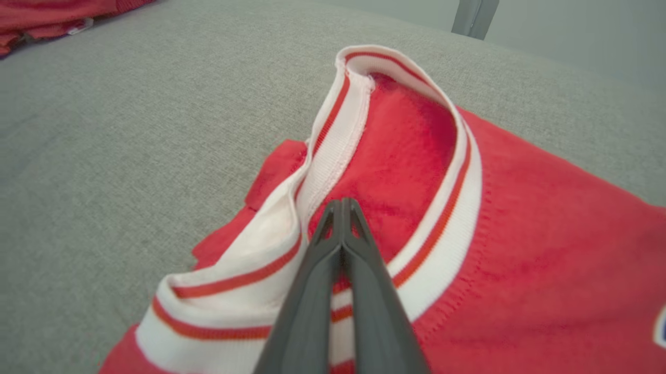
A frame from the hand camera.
How long would a straight line from the bench seen at 130,104 to the spot at pixel 59,235 be, in centimeters? Number only. -> 9.9
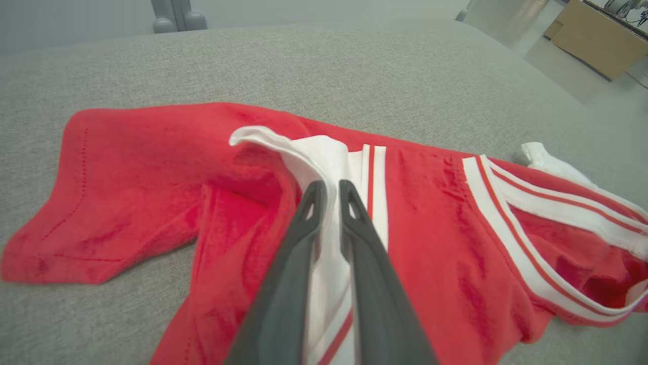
How long would a straight line from the spot at pixel 183,73 to the spot at pixel 80,32 be, in centimeters? Number only. -> 41.6
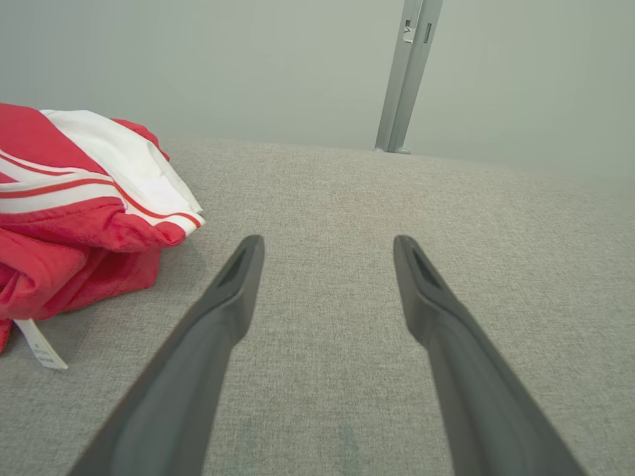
How long would a straight line from the garment seen at 20,217 to the spot at pixel 419,235 be, in centimeters? Number only. -> 26.8
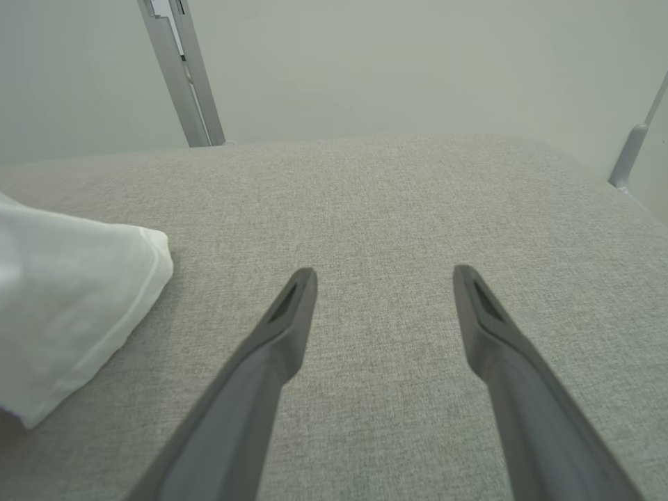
How long would a straight line from the spot at pixel 634,311 to the spot at pixel 648,390 be, in centimeters? Number only. -> 5.3
